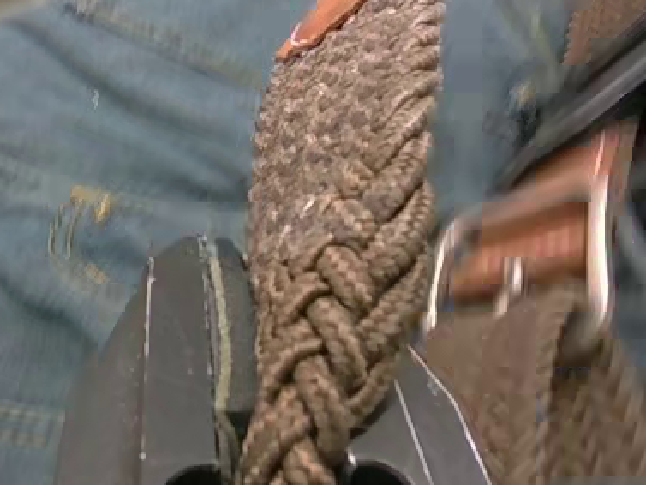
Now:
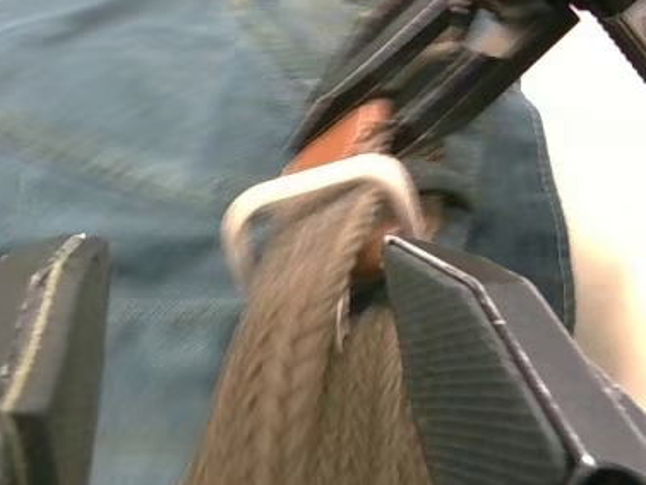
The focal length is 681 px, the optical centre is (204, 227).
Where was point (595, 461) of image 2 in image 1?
on the gripper
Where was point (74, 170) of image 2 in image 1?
hidden
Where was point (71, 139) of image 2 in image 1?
hidden
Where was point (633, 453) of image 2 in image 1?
on the gripper
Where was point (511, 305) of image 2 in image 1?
on the gripper
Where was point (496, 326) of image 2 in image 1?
on the gripper
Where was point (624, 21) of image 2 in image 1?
out of view
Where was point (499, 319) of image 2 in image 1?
on the gripper
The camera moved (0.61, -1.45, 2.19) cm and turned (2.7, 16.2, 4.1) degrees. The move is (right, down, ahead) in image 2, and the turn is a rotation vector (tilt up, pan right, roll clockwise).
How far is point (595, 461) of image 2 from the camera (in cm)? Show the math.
In image 1: it moves with the camera, so can't triangulate
Depth by eye: about 5.6 cm
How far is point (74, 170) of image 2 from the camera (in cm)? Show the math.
In image 1: hidden, so can't triangulate
Depth by eye: about 25.2 cm
